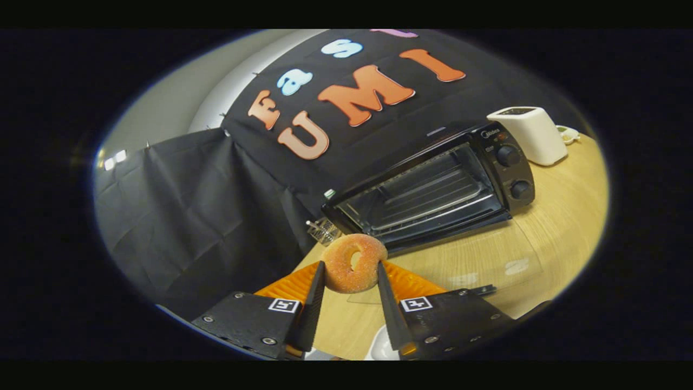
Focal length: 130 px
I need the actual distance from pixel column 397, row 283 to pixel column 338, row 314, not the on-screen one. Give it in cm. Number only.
25.5

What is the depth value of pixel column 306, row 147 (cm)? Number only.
65.3

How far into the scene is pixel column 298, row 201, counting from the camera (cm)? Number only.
80.9

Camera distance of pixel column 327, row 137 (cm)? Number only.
60.9

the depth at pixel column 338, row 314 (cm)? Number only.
23.3

